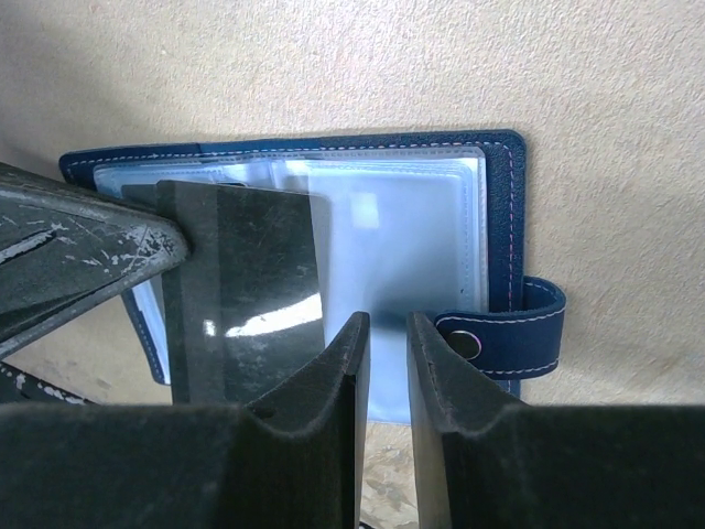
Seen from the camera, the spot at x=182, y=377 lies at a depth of 19.6 cm.
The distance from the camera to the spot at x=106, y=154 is 17.6 cm.
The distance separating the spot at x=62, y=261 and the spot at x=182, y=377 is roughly 7.0 cm.
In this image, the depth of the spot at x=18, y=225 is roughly 14.0 cm.
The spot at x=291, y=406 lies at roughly 7.8 cm from the camera.
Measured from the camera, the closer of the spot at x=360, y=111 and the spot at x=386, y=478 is the spot at x=360, y=111.
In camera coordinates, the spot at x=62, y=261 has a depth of 14.6 cm.
